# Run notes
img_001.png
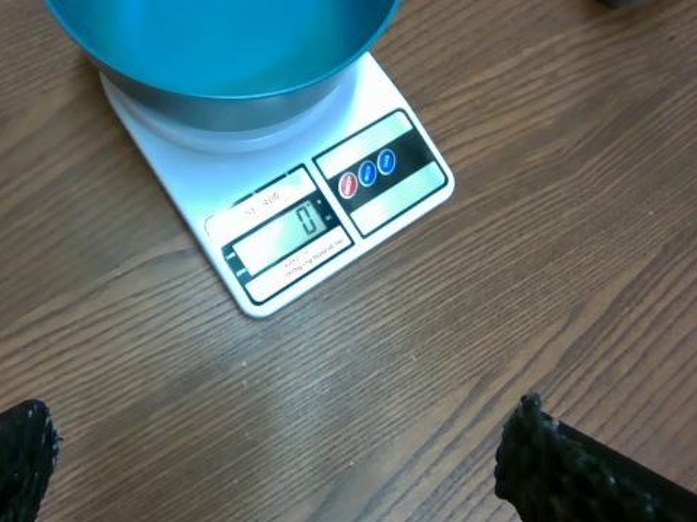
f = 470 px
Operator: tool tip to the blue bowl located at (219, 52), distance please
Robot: 22.8 centimeters
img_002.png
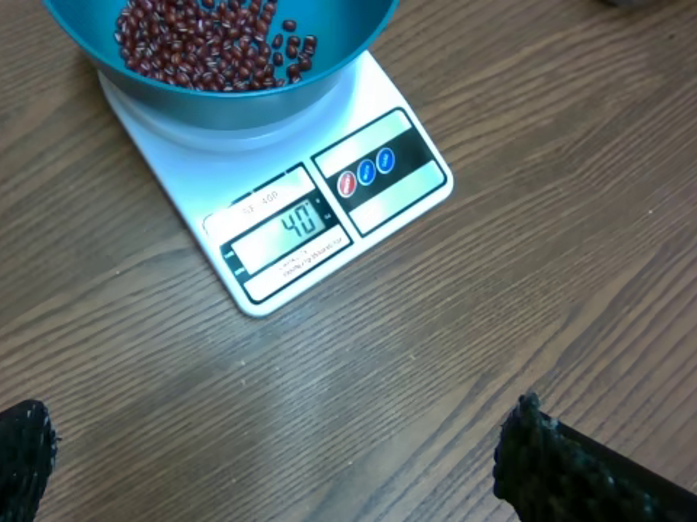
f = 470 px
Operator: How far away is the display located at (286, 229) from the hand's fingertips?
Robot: 17.7 centimeters
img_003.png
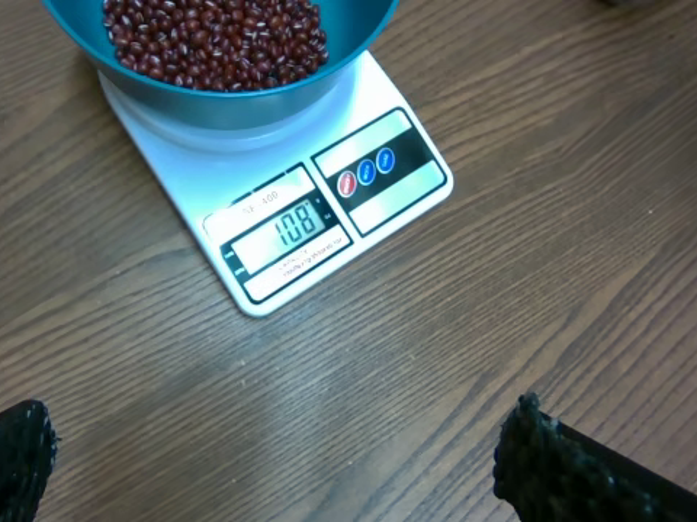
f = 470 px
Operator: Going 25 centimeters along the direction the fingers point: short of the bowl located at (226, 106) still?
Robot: no
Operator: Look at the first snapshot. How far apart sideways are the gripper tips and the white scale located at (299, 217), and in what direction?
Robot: right by 0.8 centimeters
